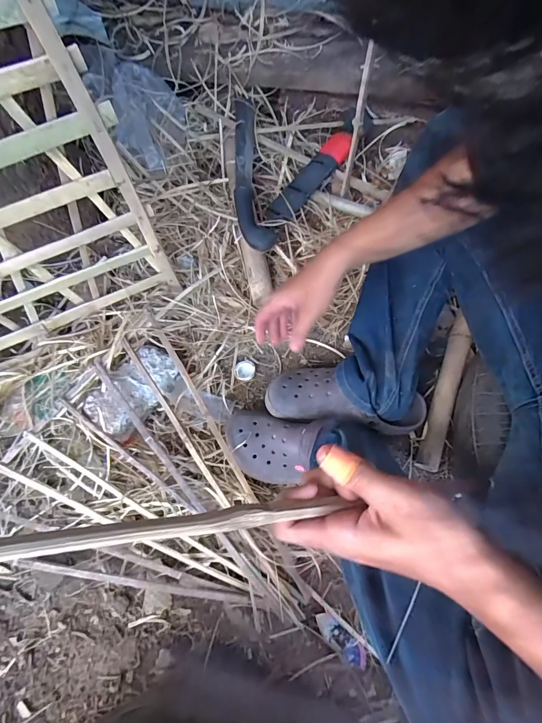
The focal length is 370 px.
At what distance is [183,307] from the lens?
684 millimetres

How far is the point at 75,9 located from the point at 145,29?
15.1 cm

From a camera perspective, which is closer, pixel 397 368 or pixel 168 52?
pixel 397 368

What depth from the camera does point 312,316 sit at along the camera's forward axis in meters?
0.441

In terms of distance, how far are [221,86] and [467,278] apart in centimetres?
72.1

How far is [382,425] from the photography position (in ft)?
2.075

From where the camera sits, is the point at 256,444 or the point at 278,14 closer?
the point at 256,444

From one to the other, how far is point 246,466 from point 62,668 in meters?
0.393

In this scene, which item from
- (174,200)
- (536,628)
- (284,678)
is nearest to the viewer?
(536,628)

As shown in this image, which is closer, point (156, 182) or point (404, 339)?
point (404, 339)

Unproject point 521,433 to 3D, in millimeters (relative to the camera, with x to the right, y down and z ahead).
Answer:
(306, 88, 451)

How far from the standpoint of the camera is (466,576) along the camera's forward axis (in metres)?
0.224

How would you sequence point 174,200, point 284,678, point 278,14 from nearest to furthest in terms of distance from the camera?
point 284,678 → point 174,200 → point 278,14

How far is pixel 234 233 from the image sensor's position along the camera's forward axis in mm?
753

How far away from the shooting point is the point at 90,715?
522 mm

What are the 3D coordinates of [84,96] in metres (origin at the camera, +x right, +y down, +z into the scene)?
(-0.224, -0.318, 0.443)

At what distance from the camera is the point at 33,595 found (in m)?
0.573

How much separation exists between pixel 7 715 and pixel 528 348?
0.867 m

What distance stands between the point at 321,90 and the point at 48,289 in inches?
29.32

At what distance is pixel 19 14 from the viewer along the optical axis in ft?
1.240

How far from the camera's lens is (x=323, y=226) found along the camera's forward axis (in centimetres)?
82.9

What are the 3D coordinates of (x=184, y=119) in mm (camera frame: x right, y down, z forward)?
(-199, -555, 846)

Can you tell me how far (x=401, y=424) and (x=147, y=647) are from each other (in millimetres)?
530
